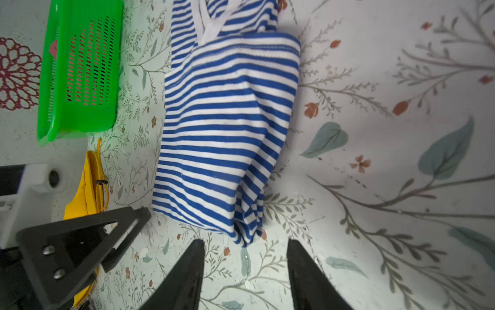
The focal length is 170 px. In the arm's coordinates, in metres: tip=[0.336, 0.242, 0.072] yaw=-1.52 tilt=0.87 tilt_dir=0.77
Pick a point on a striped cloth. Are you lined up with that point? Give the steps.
Striped cloth: pixel (231, 81)
Spot straight below the gripper: (288, 225)
Offset right in the image ≈ -0.032 m
Offset up in the image ≈ 0.113 m
Image right, in the arm's axes = (cos(yaw), sin(yaw)) = (cos(-1.52), sin(-1.52)) = (0.051, -0.999)
Image up, in the arm's axes = (-sin(yaw), cos(yaw)) = (0.999, 0.051)
Move = offset right * image right + offset up * image up = -0.032 * (0.051, -0.999) + 0.113 * (0.999, 0.051) = (0.111, 0.038) m
Goal = tip + move = (0.336, 0.242) + (0.111, 0.038) = (0.447, 0.280) m
Distance to move = sqrt(0.111^2 + 0.038^2) = 0.117 m
Lined up (within 0.02 m)? 0.117 >= 0.02, so no
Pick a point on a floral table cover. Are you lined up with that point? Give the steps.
Floral table cover: pixel (380, 192)
Spot straight below the gripper: (288, 225)
Offset right in the image ≈ 0.062 m
Offset up in the image ≈ 0.027 m
Image right, in the arm's axes = (cos(yaw), sin(yaw)) = (cos(-1.52), sin(-1.52)) = (0.051, -0.999)
Image up, in the arm's axes = (-sin(yaw), cos(yaw)) = (0.999, 0.051)
Move = offset right * image right + offset up * image up = 0.062 * (0.051, -0.999) + 0.027 * (0.999, 0.051) = (0.030, -0.061) m
Goal = tip + move = (0.336, 0.242) + (0.030, -0.061) = (0.366, 0.181) m
Distance to move = sqrt(0.030^2 + (-0.061)^2) = 0.068 m
Lined up (within 0.02 m)? 0.068 >= 0.02, so no
